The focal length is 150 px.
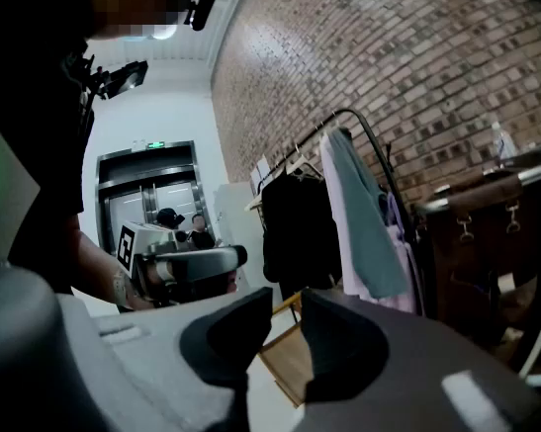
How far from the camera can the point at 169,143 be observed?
8.171 ft

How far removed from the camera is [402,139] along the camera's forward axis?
1.634ft

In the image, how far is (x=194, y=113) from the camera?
2.75 metres

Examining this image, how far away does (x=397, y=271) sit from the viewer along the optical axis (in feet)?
0.93

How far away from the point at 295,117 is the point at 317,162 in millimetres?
439

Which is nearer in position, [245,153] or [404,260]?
[404,260]

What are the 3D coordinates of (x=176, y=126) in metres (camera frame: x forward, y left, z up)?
(2.584, 1.970, 1.831)

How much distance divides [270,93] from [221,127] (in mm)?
1839

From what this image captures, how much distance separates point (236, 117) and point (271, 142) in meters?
1.06

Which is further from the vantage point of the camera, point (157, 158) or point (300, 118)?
point (157, 158)

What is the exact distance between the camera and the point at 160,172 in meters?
2.45

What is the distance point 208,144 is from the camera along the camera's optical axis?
9.119 feet

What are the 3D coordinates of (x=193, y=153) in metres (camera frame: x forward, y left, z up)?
(2.651, 1.511, 1.195)

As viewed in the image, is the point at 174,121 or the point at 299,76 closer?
the point at 299,76

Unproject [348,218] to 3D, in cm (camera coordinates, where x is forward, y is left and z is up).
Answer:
(38.8, -22.0, -0.9)

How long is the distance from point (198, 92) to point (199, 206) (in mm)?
2781

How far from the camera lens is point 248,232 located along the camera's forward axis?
6.355ft

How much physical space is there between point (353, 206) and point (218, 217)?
2032mm

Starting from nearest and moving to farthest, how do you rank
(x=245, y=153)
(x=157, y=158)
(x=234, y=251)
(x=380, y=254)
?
(x=234, y=251), (x=380, y=254), (x=245, y=153), (x=157, y=158)

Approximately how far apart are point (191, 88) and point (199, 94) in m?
0.30

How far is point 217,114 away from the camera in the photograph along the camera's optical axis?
2807 millimetres

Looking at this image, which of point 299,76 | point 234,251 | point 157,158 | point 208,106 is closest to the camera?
point 234,251

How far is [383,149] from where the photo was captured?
0.59 metres
